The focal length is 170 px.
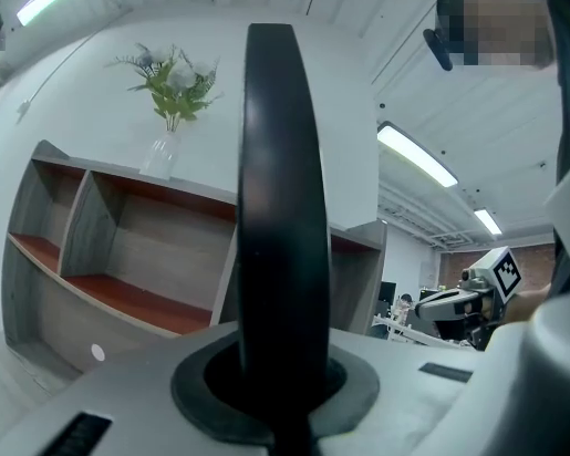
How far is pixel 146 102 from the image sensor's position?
0.359 m

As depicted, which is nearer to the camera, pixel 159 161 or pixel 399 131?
pixel 159 161

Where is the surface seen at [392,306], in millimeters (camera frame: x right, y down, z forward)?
(1734, 1214, 2300)

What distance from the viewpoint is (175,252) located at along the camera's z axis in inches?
12.60

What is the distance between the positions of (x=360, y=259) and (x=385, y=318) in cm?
272.6

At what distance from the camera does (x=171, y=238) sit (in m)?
0.323

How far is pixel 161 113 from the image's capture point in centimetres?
24.9

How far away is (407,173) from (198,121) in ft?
8.882

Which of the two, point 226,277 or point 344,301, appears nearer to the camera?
point 226,277

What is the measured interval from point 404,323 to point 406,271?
6.443ft

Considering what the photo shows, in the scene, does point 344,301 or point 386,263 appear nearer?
point 344,301

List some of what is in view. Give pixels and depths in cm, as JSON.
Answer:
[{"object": "shelf", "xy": [127, 276], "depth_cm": 27.9}]

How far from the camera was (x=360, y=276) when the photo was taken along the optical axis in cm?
32.2

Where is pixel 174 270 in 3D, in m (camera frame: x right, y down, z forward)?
(-0.241, 0.092, 0.313)

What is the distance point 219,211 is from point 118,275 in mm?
295

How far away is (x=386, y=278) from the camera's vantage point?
10.725ft

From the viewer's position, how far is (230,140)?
39.1 cm

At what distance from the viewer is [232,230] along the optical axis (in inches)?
14.11
